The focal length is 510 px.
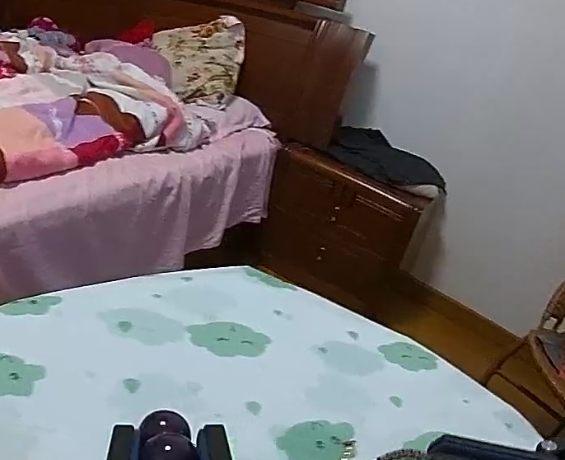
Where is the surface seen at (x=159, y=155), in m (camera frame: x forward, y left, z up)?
(1.288, 0.313, 0.198)

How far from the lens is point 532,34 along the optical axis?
5.313 ft

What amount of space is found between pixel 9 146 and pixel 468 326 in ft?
5.720

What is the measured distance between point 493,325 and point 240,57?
1.404 m

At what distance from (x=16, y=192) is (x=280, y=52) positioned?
118.8 centimetres

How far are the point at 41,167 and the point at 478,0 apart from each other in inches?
63.50

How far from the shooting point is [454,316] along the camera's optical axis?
1.951 m

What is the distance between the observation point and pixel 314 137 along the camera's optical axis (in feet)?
5.867

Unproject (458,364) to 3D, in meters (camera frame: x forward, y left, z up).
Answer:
(1.687, -0.641, -0.445)

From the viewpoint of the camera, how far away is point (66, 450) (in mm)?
261

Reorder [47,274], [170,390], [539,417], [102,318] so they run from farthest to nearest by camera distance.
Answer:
[539,417] → [47,274] → [102,318] → [170,390]

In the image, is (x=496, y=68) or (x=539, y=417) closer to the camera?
(x=539, y=417)

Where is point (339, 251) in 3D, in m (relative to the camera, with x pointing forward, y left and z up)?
(1.702, -0.193, -0.067)

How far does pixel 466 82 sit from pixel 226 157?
970mm

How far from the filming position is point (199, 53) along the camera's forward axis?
1740mm

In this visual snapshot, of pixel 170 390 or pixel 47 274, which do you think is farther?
pixel 47 274

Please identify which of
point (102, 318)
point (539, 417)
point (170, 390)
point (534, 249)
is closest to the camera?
point (170, 390)

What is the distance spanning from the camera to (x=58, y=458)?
0.831ft

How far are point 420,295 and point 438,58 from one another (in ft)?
3.025

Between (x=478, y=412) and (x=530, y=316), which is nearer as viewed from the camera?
(x=478, y=412)

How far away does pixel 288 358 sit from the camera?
1.362ft

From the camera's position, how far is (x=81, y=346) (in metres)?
0.342

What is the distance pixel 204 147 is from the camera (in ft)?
4.759
